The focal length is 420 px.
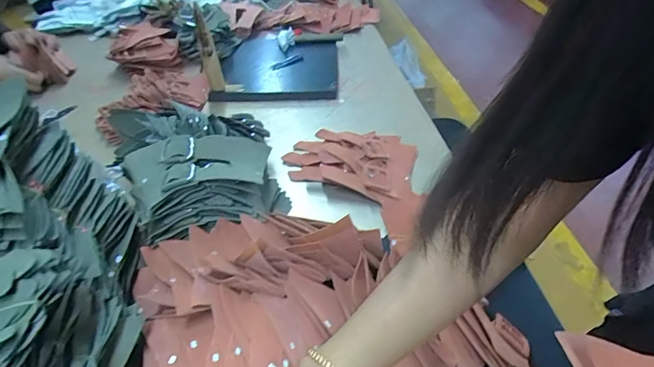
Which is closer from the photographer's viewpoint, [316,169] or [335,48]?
[316,169]

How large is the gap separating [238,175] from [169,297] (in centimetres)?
18.3

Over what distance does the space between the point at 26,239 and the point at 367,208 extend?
0.482 m

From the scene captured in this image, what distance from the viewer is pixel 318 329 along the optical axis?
455 millimetres

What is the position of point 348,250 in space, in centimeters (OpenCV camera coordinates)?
(2.5, 7.7, 48.5)

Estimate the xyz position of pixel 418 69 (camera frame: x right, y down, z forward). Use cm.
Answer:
(33.7, -42.1, 154.6)

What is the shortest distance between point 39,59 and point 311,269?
93.2cm

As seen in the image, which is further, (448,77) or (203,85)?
(448,77)

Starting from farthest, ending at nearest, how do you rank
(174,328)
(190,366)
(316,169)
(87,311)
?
(316,169) > (174,328) > (190,366) > (87,311)

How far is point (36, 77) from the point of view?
1.020 meters

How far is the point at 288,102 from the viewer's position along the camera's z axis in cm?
99.6

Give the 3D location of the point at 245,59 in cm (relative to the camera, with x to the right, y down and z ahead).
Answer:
(-21.9, -33.5, 113.3)

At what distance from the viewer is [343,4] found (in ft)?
4.499

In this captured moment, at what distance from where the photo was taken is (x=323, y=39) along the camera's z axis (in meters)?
1.213

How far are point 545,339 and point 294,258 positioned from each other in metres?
0.296

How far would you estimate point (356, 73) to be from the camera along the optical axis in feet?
3.555

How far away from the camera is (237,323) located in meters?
0.459

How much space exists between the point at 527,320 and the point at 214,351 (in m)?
0.353

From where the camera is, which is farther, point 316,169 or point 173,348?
point 316,169

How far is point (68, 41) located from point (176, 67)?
1.216 ft

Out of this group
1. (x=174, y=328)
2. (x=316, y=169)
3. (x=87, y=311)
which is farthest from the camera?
(x=316, y=169)

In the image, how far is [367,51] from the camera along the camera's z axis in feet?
3.898

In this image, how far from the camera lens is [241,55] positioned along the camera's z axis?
3.768ft
